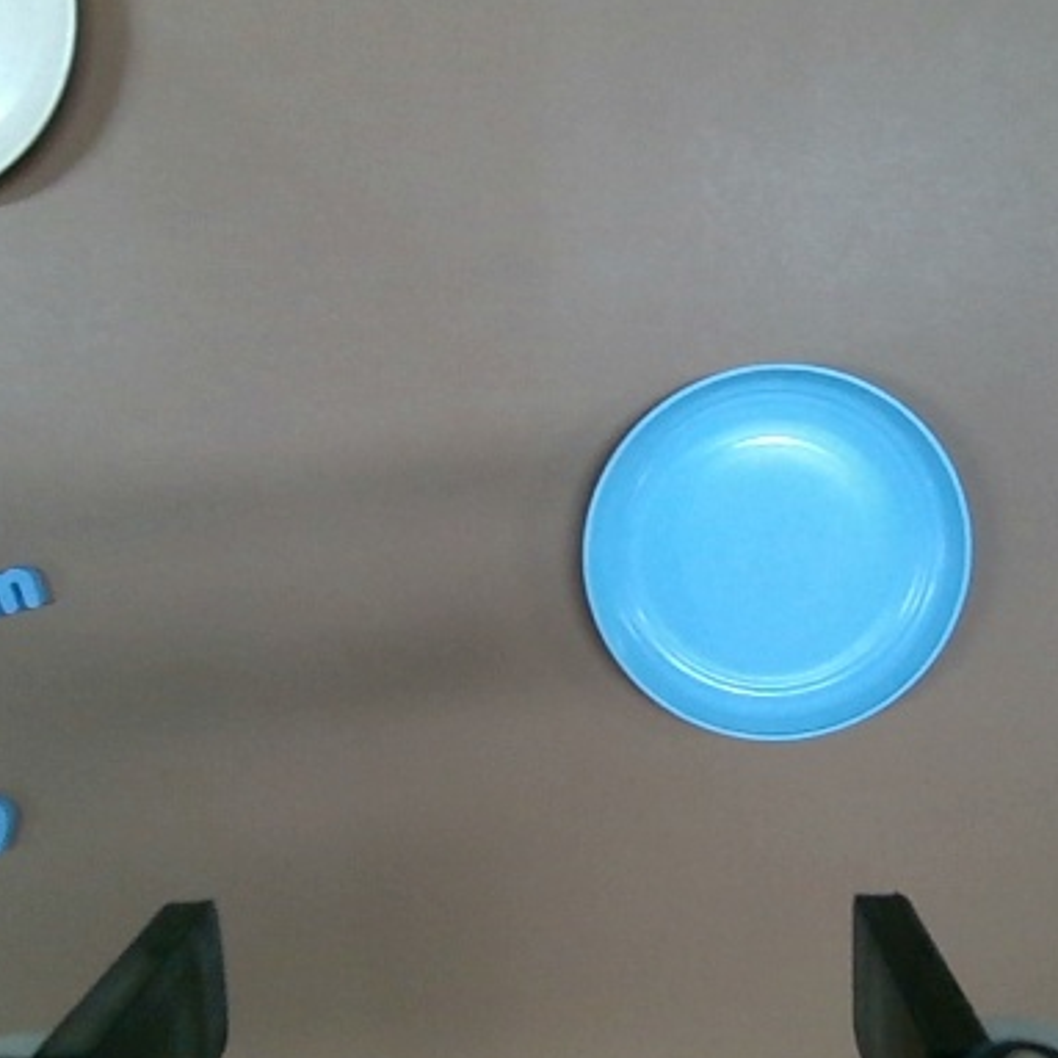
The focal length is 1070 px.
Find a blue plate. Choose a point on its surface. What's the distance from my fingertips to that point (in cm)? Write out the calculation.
Where the fingertips would meet: at (540, 912), depth ≈ 16.4 cm
Blue plate: at (780, 531), depth ≈ 56.6 cm
Ahead = object depth - fingertip depth = 56.6 - 16.4 = 40.2 cm
Right of the fingertips ≈ 10.0 cm
Down from the fingertips ≈ -5.6 cm
Distance = sqrt(ahead^2 + right^2 + down^2) = sqrt(40.2^2 + 10.0^2 + (-5.6)^2) = 41.8 cm
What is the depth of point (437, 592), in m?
0.582
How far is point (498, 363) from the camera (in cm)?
55.9
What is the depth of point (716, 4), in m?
0.523
